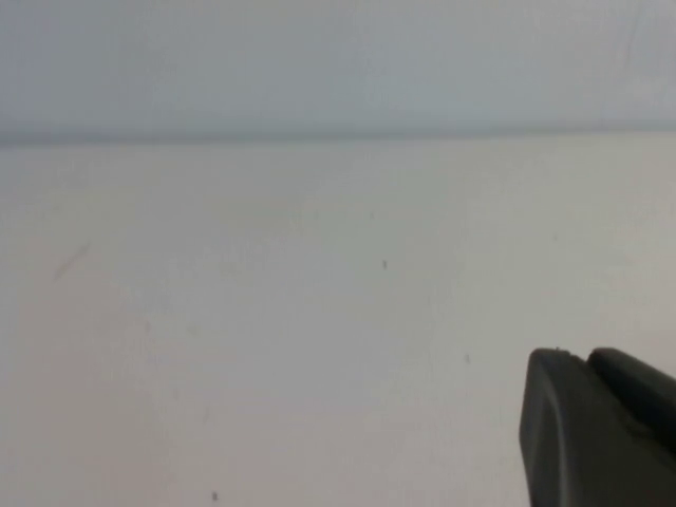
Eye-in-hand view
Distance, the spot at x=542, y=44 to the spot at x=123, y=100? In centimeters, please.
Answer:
44.5 centimeters.
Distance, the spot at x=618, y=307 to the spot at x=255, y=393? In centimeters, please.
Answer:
25.2 centimeters.
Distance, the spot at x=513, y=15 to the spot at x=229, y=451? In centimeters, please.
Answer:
52.5 centimeters.
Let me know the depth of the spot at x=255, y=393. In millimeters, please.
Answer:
394 millimeters.
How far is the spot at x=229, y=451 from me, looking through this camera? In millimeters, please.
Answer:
354 millimeters.
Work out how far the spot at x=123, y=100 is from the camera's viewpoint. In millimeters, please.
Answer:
681 millimeters.
